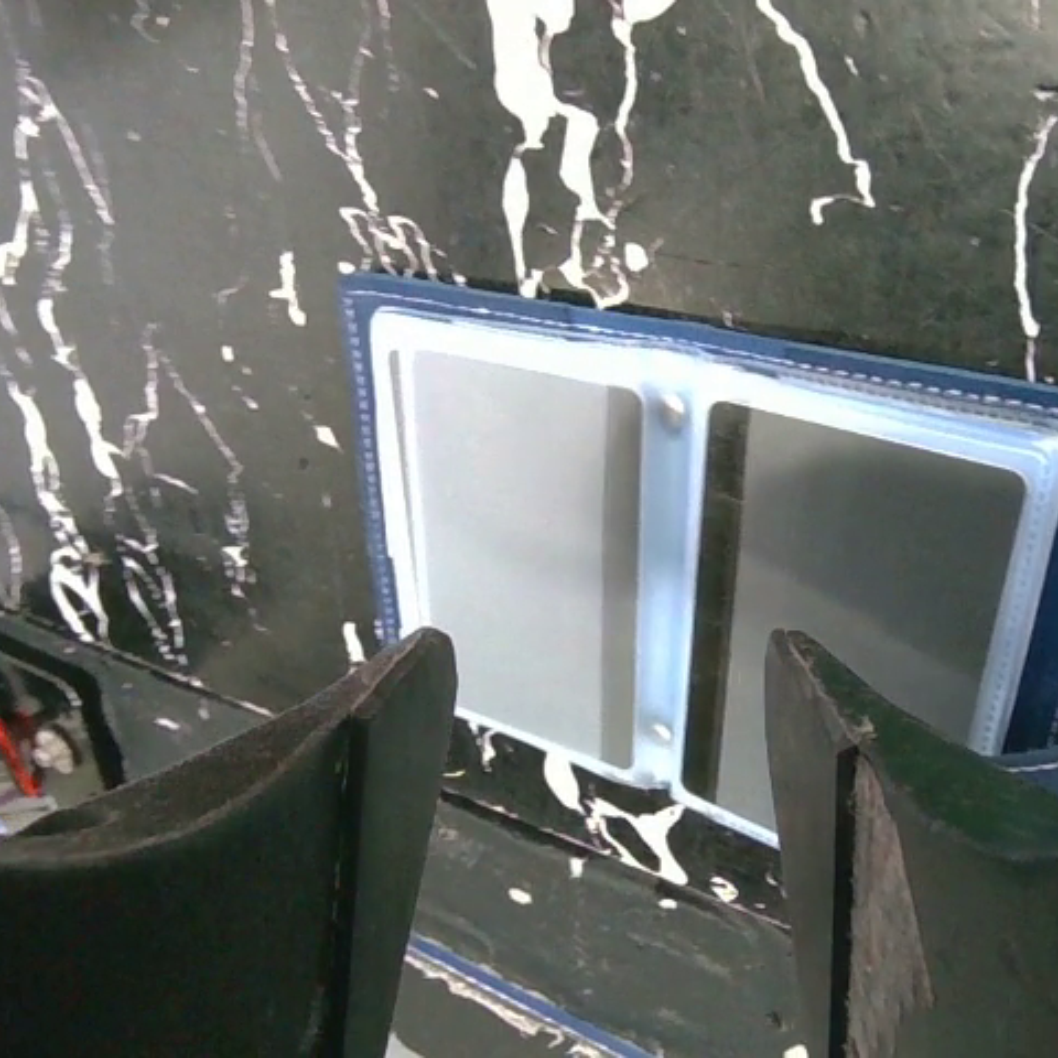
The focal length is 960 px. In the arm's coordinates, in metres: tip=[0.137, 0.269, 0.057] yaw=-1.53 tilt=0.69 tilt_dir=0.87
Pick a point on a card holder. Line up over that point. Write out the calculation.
Card holder: pixel (653, 486)
Spot straight below the gripper: (703, 568)
Error right in the picture ≈ -0.010 m
Error up in the picture ≈ 0.014 m
Picture right, in the arm's axes = (cos(yaw), sin(yaw)) = (cos(-1.53), sin(-1.53)) = (0.041, -0.999)
Picture up, in the arm's axes = (-sin(yaw), cos(yaw)) = (0.999, 0.041)
Move = error right * picture right + error up * picture up = -0.010 * (0.041, -0.999) + 0.014 * (0.999, 0.041) = (0.014, 0.011) m
Goal = tip + move = (0.137, 0.269) + (0.014, 0.011) = (0.151, 0.280) m
Length of the move = sqrt(0.014^2 + 0.011^2) = 0.018 m
Lined up to begin with (within 0.02 m)? 0.018 < 0.02, so yes
